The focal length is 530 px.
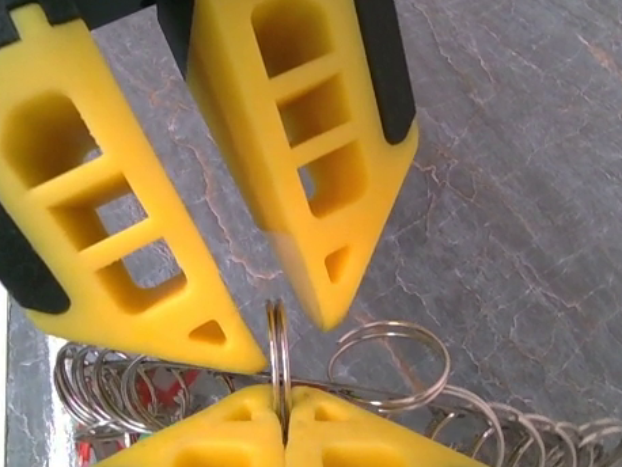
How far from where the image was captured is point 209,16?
7.3 cm

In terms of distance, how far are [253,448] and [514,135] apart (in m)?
0.306

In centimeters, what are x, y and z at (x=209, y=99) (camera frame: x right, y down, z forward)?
(-2.0, -2.6, 10.2)

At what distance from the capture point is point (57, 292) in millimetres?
74

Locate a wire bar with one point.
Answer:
(501, 431)

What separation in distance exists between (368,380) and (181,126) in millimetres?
185

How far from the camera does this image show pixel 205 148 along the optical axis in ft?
1.035

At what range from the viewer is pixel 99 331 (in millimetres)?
78

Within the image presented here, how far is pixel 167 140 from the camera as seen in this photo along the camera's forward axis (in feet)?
1.039

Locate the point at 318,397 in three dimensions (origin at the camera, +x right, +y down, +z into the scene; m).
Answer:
(0.001, 0.026, 0.087)

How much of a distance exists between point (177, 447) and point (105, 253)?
0.093 feet

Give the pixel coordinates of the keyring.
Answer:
[276,349]

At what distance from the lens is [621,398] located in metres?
0.260

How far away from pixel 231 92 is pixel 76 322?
0.041 meters

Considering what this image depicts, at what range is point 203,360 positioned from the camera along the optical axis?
87 mm

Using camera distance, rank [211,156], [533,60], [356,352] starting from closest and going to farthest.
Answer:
[356,352] → [211,156] → [533,60]

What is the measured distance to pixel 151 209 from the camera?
7.5 cm

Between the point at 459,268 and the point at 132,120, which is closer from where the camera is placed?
the point at 132,120

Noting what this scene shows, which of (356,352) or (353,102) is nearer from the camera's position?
(353,102)
